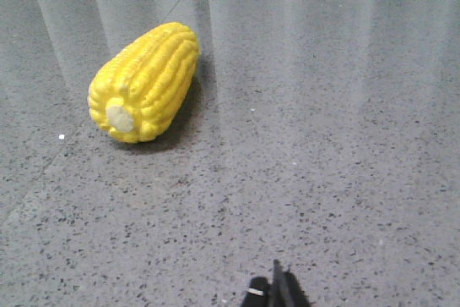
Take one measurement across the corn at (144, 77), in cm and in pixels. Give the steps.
Real size ~ 5.3 cm
Edges: (119, 52), (178, 111)
Size in the image = sqrt((178 - 119)**2 + (111 - 52)**2) = 83 px
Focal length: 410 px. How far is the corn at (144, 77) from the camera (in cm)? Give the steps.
Distance from the camera = focal length * real size / size in the image = 410 * 5.3 / 83 = 26.2 cm
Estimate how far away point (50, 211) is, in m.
0.22
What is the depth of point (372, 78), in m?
0.36
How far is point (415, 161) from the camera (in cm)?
25.4
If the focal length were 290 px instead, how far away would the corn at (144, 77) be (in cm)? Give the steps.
Distance from the camera = focal length * real size / size in the image = 290 * 5.3 / 83 = 18.5 cm
